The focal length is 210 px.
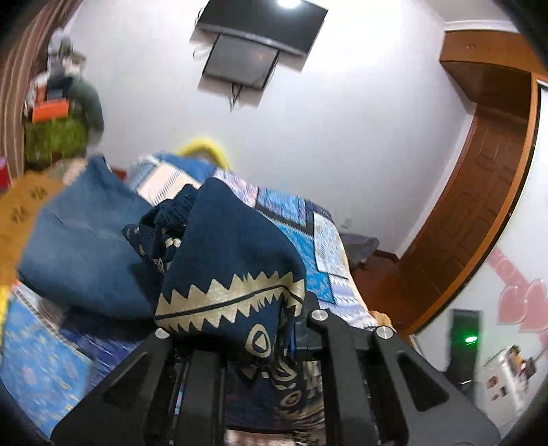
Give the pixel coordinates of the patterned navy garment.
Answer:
[236,261]

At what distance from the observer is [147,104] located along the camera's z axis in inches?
40.93

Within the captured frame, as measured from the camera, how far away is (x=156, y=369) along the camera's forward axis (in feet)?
0.152

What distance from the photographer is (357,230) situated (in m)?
1.817

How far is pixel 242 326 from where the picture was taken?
0.211 ft

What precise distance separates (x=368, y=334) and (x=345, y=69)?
1.508 meters

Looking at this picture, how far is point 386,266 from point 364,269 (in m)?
0.418

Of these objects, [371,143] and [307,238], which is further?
[371,143]

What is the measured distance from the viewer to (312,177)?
1.487 meters

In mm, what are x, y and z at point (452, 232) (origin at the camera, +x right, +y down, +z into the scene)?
(1564, 98, 1343)

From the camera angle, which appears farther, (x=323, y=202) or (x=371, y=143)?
(x=323, y=202)

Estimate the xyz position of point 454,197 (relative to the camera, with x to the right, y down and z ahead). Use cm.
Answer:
(165.0, -21.7, 138.5)

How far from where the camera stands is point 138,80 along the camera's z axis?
931 mm

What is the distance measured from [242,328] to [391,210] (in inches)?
79.03

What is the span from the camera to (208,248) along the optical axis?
67 mm

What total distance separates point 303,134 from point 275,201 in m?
0.799

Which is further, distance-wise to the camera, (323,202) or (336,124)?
(323,202)

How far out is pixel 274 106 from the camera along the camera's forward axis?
118.5 centimetres
